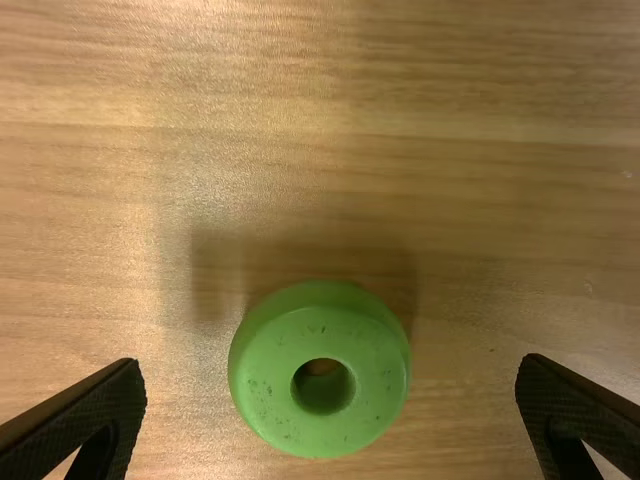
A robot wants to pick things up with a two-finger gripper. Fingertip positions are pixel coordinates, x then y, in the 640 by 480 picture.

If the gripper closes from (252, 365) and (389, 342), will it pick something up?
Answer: No

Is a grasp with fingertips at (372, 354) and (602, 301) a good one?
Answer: No

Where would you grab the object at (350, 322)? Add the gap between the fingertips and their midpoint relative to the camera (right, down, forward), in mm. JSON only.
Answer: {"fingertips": [[199, 365], [440, 339]], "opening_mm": 74, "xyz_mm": [-1, 35, 119]}

